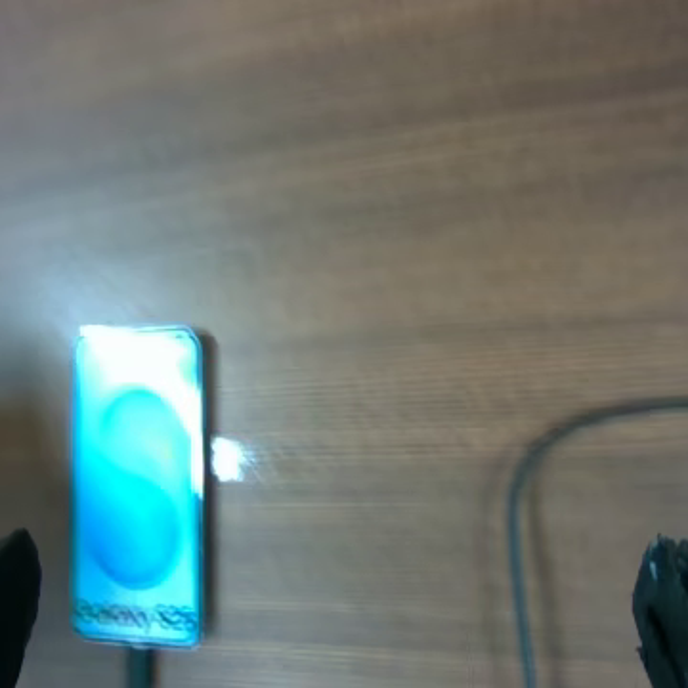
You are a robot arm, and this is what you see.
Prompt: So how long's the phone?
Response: about 14.9 centimetres

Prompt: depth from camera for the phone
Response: about 30.3 centimetres

